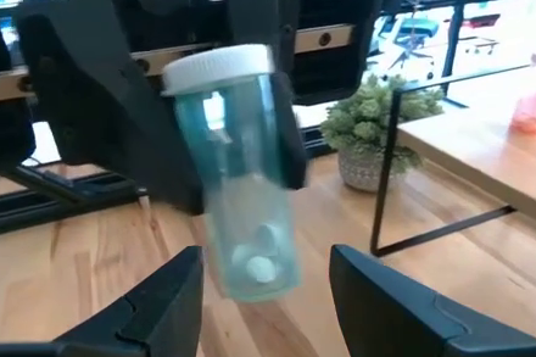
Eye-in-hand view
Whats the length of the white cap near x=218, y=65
2.7 cm.
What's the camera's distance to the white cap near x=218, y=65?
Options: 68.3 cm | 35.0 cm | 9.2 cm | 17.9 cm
9.2 cm
